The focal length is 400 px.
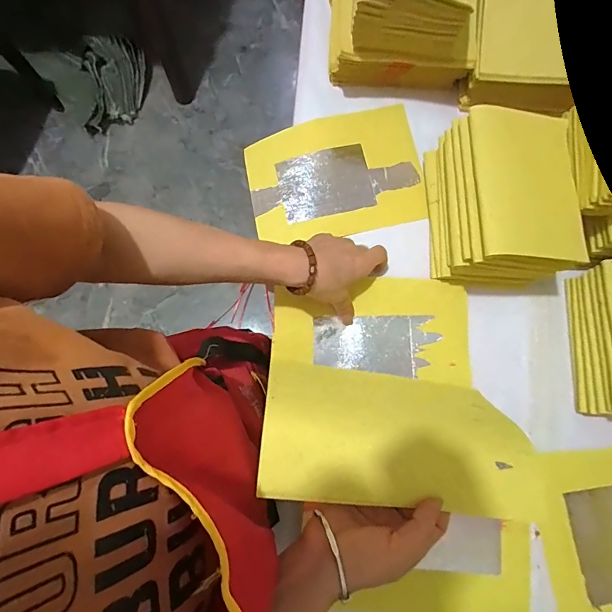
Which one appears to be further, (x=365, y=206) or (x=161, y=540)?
(x=365, y=206)

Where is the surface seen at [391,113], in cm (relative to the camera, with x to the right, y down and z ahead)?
(11.0, -24.8, 51.5)

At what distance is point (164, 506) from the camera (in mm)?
206

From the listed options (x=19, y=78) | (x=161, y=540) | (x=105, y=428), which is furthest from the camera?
(x=19, y=78)

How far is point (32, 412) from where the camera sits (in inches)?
6.40

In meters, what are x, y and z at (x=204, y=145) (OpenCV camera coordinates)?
(-0.385, -0.608, 1.513)

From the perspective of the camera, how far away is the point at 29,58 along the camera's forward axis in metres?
1.508

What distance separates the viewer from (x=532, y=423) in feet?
1.468

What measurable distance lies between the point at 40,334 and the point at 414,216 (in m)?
0.422

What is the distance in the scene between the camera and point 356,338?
1.530 ft

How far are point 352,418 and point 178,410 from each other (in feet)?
0.541

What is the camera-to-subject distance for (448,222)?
44.4 centimetres

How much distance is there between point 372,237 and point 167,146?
4.307 feet

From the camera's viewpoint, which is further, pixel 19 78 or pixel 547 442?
pixel 19 78

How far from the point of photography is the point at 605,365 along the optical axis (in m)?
0.427

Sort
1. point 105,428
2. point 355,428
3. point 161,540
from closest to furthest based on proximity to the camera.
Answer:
point 105,428, point 161,540, point 355,428

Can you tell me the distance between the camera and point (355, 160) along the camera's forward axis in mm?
511

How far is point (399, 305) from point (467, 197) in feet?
0.451

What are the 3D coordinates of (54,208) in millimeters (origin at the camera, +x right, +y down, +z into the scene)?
(-149, -58, 236)

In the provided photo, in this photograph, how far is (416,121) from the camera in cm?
51.7

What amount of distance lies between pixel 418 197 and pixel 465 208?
97 mm

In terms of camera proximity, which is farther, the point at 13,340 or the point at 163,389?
the point at 163,389

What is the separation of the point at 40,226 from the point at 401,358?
0.370 meters
